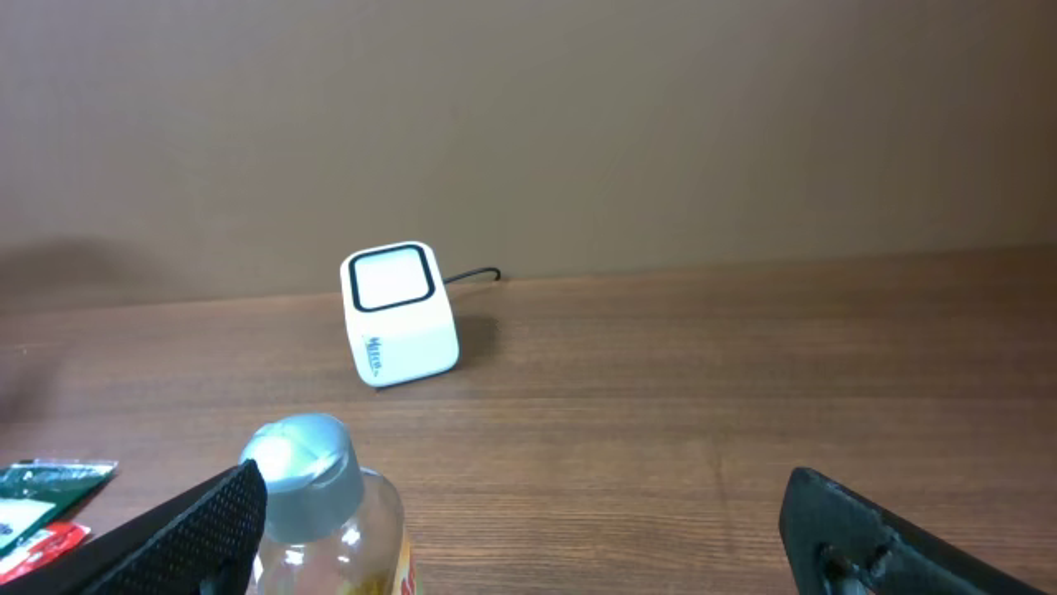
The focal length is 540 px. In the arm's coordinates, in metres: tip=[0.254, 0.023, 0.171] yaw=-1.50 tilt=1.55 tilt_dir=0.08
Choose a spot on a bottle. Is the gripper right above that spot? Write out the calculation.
Bottle: pixel (336, 546)
Going straight down, the gripper lands: below the picture
Error right in the picture ≈ -0.061 m
Error up in the picture ≈ 0.036 m
Picture right, in the arm's axes = (cos(yaw), sin(yaw)) = (cos(-1.50), sin(-1.50)) = (0.071, -0.997)
Picture up, in the arm's axes = (-sin(yaw), cos(yaw)) = (0.997, 0.071)
Move = error right × picture right + error up × picture up = -0.061 × (0.071, -0.997) + 0.036 × (0.997, 0.071) = (0.032, 0.063) m
Target = tip + move = (0.254, 0.023) + (0.032, 0.063) = (0.286, 0.086) m
Length of the move = √(0.032² + 0.063²) = 0.071 m
Lined up (within 0.02 m)? 0.071 ≥ 0.02, so no
